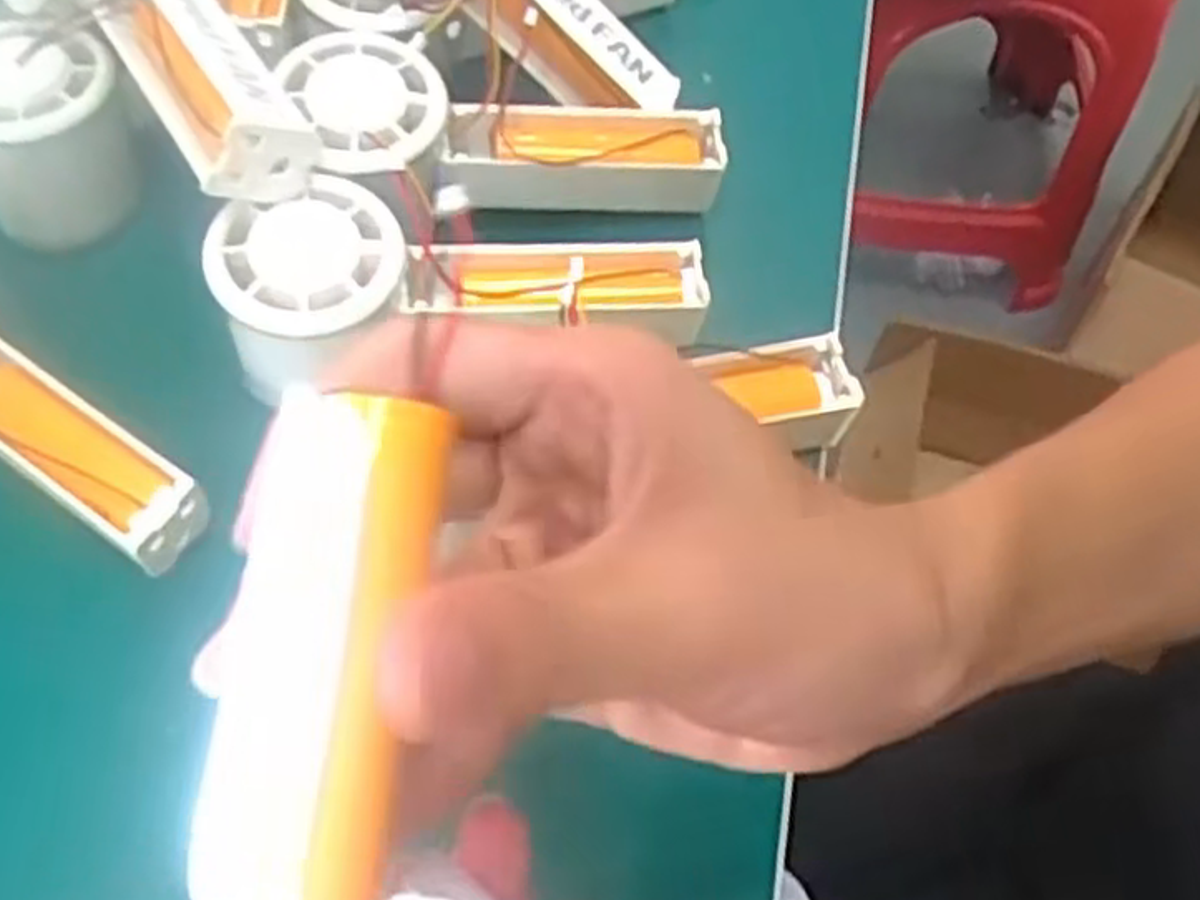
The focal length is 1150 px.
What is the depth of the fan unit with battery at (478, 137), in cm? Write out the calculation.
Opposite edges: (278, 81), (722, 181)
Real span ≈ 15.4 cm
Span in the image = √((722 − 278)² + (181 − 81)²) = 455 px
Distance from the camera = focal length × real span / span in the image = 1150 × 15.4 / 455 = 38.9 cm
